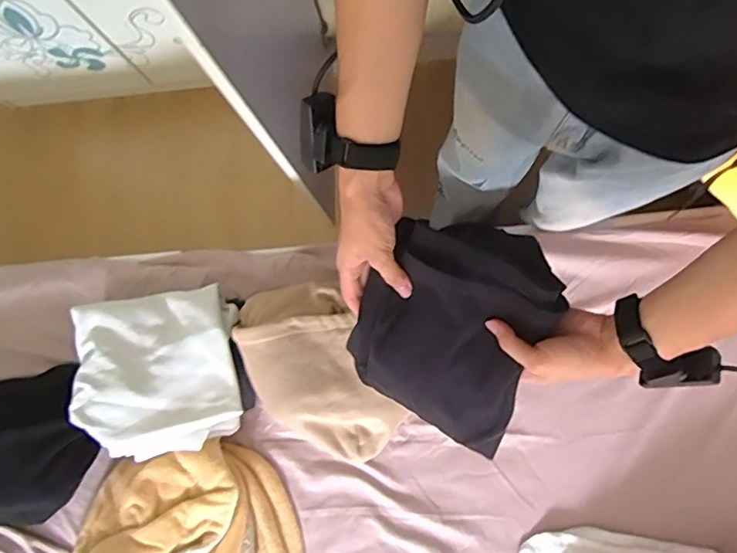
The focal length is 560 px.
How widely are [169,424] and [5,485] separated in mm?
253

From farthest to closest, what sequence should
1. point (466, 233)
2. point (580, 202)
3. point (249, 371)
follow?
point (249, 371), point (580, 202), point (466, 233)

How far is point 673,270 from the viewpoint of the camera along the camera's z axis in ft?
2.867

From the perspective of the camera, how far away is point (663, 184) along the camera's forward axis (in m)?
0.610

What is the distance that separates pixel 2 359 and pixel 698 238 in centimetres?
117.2

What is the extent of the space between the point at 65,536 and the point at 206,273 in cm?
48.1

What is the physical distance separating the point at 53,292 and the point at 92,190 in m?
0.610

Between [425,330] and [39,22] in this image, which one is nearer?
[425,330]

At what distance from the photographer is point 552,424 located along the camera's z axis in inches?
34.29

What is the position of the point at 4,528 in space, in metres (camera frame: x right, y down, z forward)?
(-0.575, 0.399, 0.922)

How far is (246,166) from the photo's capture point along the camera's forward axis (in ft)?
5.018

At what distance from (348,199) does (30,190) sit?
131.5 cm

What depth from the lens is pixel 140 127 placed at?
1503 mm

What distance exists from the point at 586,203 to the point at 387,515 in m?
0.575

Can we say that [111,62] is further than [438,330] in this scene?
Yes

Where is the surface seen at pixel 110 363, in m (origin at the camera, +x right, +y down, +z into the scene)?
(-0.386, 0.131, 0.865)

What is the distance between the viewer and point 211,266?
97.7 cm

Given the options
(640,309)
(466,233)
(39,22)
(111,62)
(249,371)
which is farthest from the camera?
(111,62)

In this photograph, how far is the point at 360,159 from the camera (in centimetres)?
49.6

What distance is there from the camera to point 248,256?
980mm

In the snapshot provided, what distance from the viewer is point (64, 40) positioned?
1.279 m

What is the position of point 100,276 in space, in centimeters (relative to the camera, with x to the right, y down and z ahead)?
(-46.2, -0.1, 99.8)

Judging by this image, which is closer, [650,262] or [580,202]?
[580,202]
